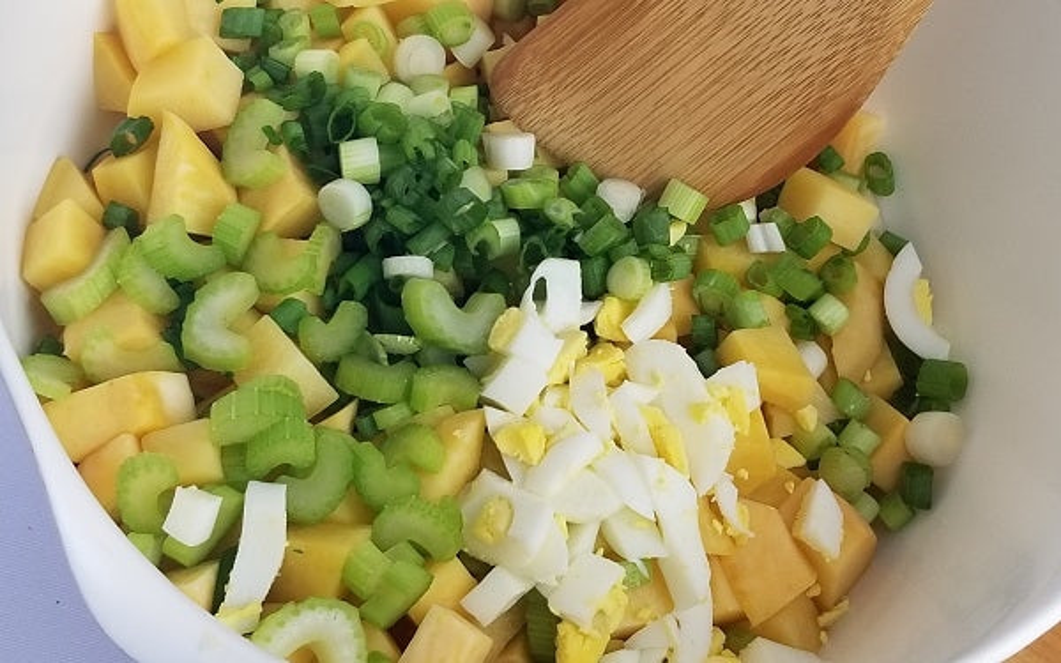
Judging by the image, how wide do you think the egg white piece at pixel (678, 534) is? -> Roughly 7 mm
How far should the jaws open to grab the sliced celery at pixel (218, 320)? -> Roughly 14 mm
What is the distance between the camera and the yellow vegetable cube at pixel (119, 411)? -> Roughly 351 mm
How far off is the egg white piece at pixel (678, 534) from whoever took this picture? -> Roughly 375 mm
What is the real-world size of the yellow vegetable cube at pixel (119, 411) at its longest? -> Roughly 27 mm
